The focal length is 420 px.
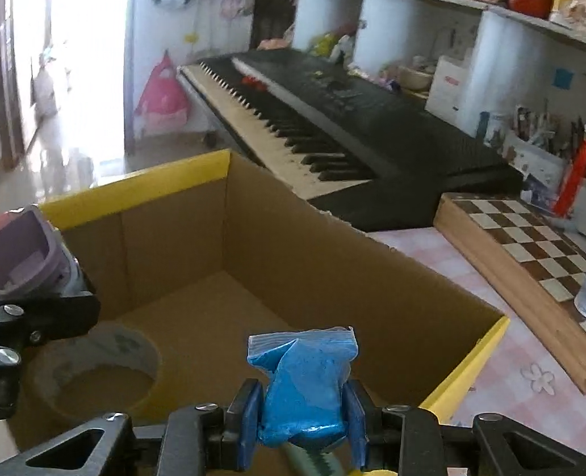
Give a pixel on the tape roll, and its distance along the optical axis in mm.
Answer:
[100, 371], 265 mm

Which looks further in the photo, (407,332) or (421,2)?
(421,2)

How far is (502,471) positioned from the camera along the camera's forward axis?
0.192ft

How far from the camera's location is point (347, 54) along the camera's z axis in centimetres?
108.0

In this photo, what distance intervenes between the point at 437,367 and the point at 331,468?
0.281 ft

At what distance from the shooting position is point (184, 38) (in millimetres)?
2171

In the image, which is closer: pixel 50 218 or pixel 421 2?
pixel 50 218

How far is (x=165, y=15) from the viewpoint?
205.4 cm

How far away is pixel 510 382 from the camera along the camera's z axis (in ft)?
1.007

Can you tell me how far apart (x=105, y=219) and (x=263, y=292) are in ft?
0.466

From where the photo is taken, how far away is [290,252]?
0.986ft

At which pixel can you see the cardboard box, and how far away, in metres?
[225,235], 0.358 metres

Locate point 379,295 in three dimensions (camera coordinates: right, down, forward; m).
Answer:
(0.052, 0.034, 0.250)

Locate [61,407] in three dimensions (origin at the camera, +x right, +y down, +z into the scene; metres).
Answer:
(-0.156, 0.108, 0.236)

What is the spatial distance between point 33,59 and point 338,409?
11.219 feet

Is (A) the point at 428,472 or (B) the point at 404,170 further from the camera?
(B) the point at 404,170

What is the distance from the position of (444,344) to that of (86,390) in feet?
0.765

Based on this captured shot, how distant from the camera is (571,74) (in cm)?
67.0

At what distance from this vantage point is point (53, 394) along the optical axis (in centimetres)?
23.7

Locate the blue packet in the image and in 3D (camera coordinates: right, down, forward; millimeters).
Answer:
(301, 388), at (3, 47, 128)
